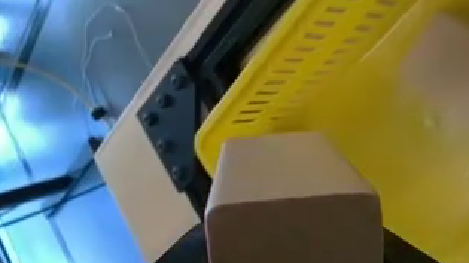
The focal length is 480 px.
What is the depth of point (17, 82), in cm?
244.4
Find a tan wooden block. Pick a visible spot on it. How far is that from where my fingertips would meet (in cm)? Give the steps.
Where the fingertips would meet: pixel (286, 249), depth ≈ 11.0 cm
Tan wooden block: pixel (294, 242), depth ≈ 8.1 cm
Ahead = object depth − fingertip depth = 8.1 − 11.0 = -2.9 cm
Right of the fingertips ≈ -0.1 cm
Down from the fingertips ≈ -0.6 cm
Distance = √(ahead² + right² + down²) = √((-2.9)² + (-0.1)² + (-0.6)²) = 3.0 cm
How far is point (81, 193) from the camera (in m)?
2.117
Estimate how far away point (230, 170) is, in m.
0.106
